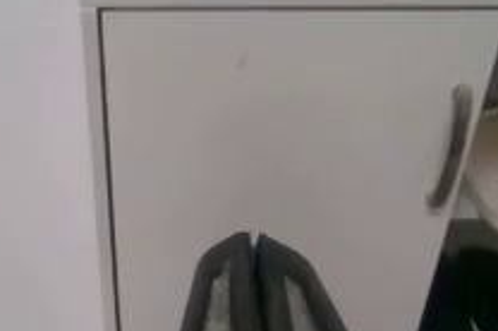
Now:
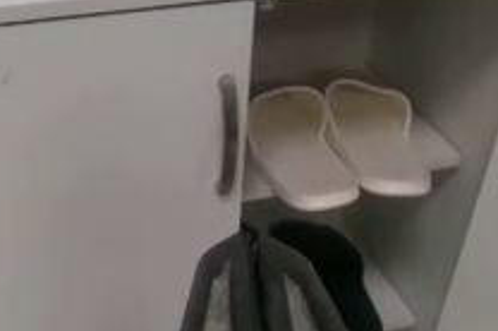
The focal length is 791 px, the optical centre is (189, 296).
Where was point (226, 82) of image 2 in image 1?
[461, 93]
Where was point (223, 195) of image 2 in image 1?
[433, 208]
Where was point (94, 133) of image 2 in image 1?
[317, 127]
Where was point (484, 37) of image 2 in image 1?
out of view
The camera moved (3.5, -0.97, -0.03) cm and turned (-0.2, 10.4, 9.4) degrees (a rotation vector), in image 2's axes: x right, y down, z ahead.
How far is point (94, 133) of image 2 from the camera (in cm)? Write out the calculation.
In image 1: (317, 127)
Lens distortion: small
With the camera's turn undone = (317, 127) rotated by (0.2, -10.4, -9.4) degrees = (144, 119)
Shift in x = 144 - 94 = 50 px
Pixels from centre = 144 - 189 = -45 px
Depth = (focal length * move right - pixels from centre * move ahead) / shift = (791 * 3.5 - (-45) * (-0.03)) / 50 = (2768.5 - 1.35) / 50 = 2767.15 / 50 = 55.3 cm
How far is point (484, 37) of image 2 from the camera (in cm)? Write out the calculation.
In image 1: out of view, so can't triangulate
Estimated depth ≈ 70.4 cm
